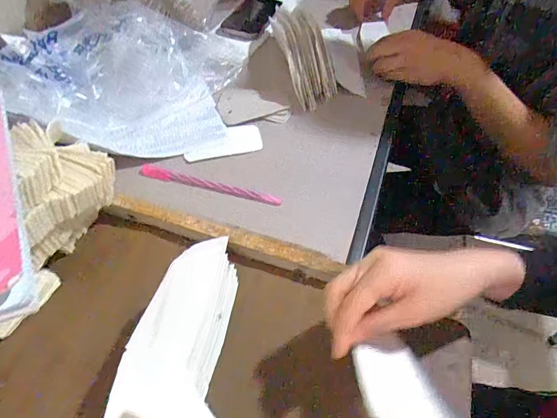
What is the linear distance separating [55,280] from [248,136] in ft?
0.909

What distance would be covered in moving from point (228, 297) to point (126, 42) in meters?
0.396

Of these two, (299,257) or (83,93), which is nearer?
(299,257)

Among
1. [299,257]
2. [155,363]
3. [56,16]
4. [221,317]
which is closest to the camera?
[155,363]

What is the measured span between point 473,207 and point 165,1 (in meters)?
0.667

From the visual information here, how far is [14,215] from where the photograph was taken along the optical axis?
0.272 m

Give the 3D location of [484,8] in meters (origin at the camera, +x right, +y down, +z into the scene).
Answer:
(0.318, -0.308, 0.533)

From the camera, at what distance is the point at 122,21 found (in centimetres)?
51.4

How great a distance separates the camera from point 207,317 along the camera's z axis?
1.074 feet

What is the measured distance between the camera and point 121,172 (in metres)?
0.467

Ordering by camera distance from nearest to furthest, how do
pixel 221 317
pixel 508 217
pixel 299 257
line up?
pixel 221 317
pixel 299 257
pixel 508 217

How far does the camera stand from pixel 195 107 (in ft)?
1.752

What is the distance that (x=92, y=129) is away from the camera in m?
0.477

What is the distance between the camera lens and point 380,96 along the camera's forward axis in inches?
22.09

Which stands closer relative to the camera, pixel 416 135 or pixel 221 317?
pixel 221 317

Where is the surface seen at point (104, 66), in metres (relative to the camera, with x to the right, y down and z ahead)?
(-0.240, -0.199, 0.515)

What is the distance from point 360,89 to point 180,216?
0.341 m

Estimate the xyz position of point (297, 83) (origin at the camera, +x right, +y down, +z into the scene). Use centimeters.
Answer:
(2.9, -18.6, 53.1)

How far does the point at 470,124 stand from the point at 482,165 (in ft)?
0.334

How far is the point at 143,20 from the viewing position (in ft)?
1.684

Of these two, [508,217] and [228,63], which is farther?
[508,217]

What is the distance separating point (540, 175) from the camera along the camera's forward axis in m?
0.612

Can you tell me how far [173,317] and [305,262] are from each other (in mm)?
140
